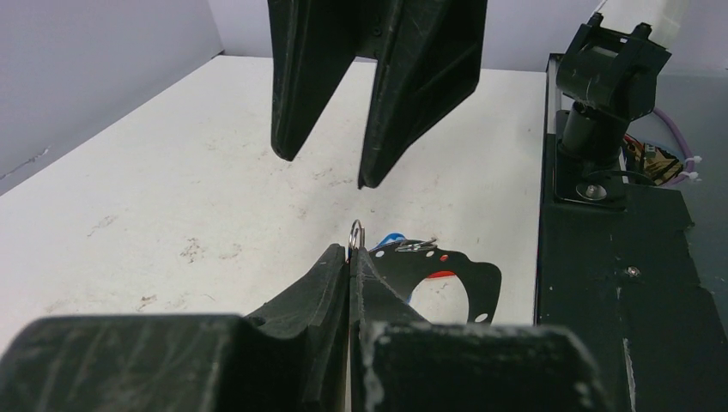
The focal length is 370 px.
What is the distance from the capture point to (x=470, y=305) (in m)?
0.328

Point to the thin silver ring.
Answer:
(354, 232)

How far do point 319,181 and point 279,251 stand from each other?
0.118 metres

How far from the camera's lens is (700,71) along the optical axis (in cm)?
59.2

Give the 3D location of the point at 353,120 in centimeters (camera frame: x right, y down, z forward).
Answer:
(-1.3, -14.0, 57.9)

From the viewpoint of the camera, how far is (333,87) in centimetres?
19.2

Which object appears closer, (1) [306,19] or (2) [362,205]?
(1) [306,19]

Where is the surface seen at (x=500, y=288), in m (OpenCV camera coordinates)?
(0.127, 0.071, 0.337)

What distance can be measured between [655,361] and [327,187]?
0.355m

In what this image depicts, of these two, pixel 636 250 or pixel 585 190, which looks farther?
pixel 585 190

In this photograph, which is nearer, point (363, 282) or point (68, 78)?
point (363, 282)

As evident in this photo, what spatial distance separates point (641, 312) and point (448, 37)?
291 millimetres

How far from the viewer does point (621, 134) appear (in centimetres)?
41.1

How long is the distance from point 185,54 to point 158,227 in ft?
1.778

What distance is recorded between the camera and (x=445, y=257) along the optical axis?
368 mm

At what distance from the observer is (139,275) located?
38.8 centimetres

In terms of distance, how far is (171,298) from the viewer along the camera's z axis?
1.191 ft

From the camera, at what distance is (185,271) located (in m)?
0.386
